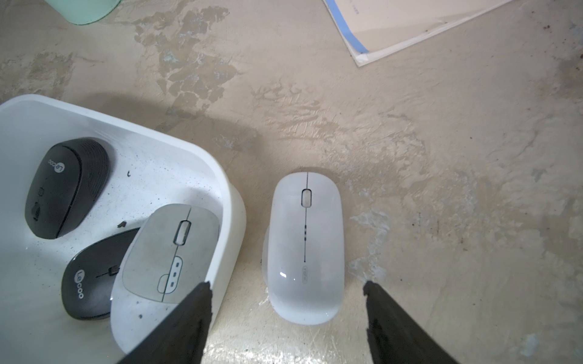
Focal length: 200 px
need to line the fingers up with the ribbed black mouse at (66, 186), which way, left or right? left
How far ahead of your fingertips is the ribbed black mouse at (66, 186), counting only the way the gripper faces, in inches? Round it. 4
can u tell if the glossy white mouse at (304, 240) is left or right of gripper right
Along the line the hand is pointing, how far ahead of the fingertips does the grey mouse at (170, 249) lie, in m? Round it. 0.05
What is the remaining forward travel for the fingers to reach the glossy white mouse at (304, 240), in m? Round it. 0.05
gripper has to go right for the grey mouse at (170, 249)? no
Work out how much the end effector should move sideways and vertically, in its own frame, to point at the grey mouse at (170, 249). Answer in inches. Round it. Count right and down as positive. (-4, 1)
